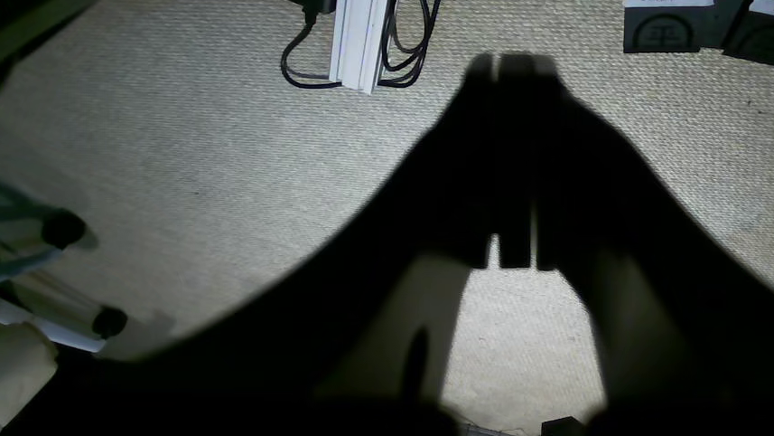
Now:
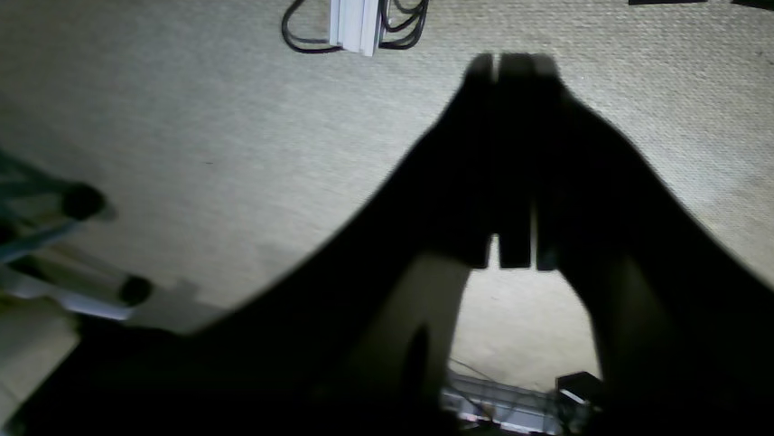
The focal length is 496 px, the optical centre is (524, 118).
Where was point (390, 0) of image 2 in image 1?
[391, 40]
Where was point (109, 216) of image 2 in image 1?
[89, 245]
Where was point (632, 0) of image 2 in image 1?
[627, 48]
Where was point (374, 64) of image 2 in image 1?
[371, 101]
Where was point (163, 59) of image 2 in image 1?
[159, 89]
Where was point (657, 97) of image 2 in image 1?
[649, 141]
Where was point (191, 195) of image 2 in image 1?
[176, 226]
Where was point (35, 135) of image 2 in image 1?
[21, 160]
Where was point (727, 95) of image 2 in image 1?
[717, 141]
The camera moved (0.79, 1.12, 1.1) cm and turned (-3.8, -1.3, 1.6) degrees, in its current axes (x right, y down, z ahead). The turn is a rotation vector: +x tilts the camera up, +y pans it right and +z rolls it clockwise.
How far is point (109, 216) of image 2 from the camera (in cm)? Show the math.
Match in image 1: (89, 245)
Lens distortion: small
With the camera's turn undone = (89, 245) rotated by (3.8, 1.3, -1.6) degrees = (118, 220)
Parallax in x = 118 − 109 = 9 px, too small to triangulate
Depth by eye ≈ 110.6 cm
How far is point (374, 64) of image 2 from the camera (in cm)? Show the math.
Match in image 1: (371, 101)
Lens distortion: small
With the camera's turn undone = (371, 101) rotated by (3.8, 1.3, -1.6) degrees = (382, 72)
Parallax in x = 382 − 374 = 8 px, too small to triangulate
Depth by eye ≈ 74.1 cm
